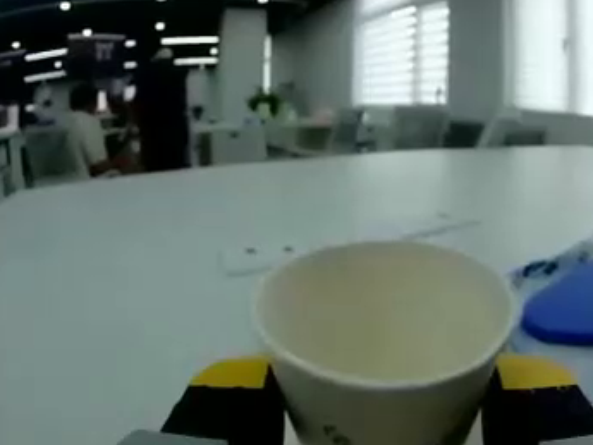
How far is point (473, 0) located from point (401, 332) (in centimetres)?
328.7

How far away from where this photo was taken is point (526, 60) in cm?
210.3

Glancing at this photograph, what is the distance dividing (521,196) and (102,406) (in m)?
0.564

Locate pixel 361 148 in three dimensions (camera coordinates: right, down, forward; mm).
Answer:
(499, -574, 2760)

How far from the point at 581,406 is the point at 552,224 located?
38.0 centimetres

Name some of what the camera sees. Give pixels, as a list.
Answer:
- paper cup [382, 375]
- white counter [73, 315]

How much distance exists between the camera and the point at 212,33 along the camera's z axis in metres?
5.407

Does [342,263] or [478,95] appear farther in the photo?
[478,95]

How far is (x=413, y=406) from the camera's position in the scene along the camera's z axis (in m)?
0.063

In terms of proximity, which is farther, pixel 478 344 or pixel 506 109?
pixel 506 109

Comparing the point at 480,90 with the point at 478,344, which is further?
the point at 480,90

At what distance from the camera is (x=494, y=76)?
7.860 ft

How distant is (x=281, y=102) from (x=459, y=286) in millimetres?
3399

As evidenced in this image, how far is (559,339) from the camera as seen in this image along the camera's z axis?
15.1 centimetres

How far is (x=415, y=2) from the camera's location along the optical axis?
307.3 cm

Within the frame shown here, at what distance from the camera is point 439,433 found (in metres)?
0.069

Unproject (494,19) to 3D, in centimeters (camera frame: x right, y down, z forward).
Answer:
(149.3, -162.6, 225.4)

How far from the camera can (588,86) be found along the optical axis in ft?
5.530
